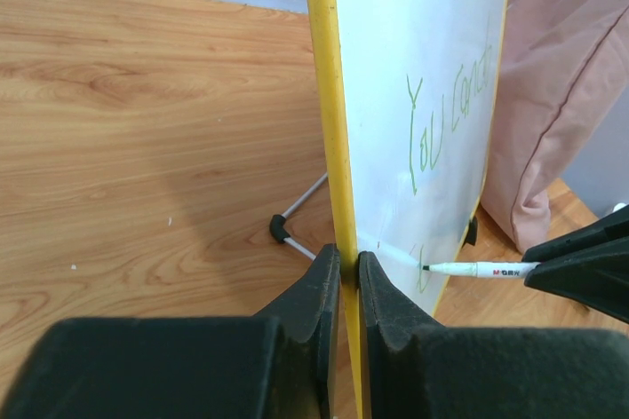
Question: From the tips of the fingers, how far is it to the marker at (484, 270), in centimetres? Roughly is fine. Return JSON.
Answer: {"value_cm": 12}

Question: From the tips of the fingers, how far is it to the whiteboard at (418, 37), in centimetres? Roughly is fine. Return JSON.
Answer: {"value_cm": 9}

